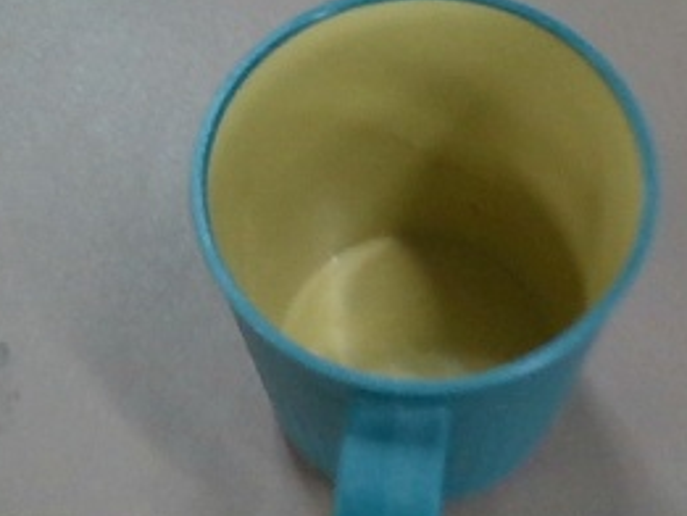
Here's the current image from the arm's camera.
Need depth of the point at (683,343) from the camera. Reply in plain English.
The point at (683,343) appears at a camera distance of 26.4 centimeters.
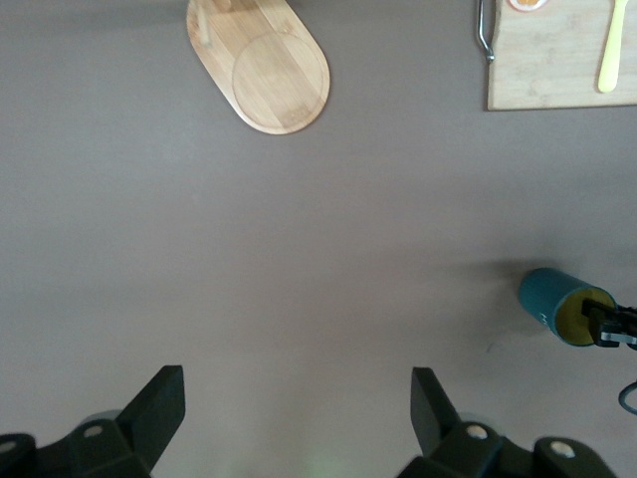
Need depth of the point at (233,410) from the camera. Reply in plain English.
The point at (233,410) appears at a camera distance of 62.7 centimeters.
